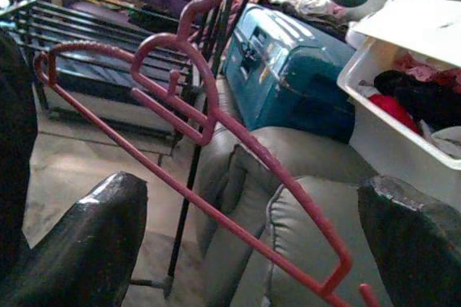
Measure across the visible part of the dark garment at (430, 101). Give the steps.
Real size ≈ 6.2 cm
Edge pixels: (425, 121), (436, 84)
Size in the image = √((436 - 425)² + (121 - 84)²) = 39 px
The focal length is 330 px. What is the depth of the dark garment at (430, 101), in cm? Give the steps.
Depth = focal length · real size / size in the image = 330 · 6.2 / 39 = 52.5 cm
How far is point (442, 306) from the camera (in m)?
0.065
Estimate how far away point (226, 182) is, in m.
0.694
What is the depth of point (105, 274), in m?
0.072
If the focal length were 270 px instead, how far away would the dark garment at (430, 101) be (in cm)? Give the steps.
Depth = focal length · real size / size in the image = 270 · 6.2 / 39 = 42.9 cm
